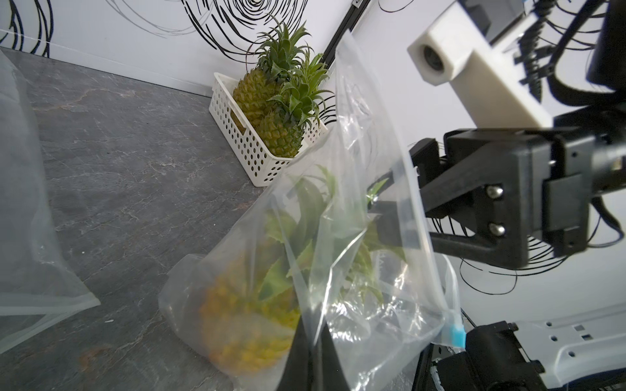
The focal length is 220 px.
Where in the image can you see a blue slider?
[456,333]

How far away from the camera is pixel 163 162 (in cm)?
34.2

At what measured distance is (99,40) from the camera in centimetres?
39.1

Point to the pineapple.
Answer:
[244, 322]

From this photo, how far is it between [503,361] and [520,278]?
36.0 cm

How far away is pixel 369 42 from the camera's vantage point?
0.680m

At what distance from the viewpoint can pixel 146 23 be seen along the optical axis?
0.415m

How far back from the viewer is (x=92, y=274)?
8.21 inches

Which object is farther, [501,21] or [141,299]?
[141,299]

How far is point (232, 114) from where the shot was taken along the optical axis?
1.453ft

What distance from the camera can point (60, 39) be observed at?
362 millimetres

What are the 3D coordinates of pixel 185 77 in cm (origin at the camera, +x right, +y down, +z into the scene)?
(-30.0, -27.0, 52.2)

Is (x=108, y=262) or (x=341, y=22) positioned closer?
(x=108, y=262)

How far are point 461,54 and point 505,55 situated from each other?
0.084 feet

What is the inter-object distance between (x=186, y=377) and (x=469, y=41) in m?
0.320

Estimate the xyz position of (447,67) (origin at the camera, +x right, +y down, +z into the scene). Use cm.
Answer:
(7.7, -6.9, 12.3)

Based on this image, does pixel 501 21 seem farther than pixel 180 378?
No

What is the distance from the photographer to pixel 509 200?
11.3 cm

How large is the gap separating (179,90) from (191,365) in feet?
1.799
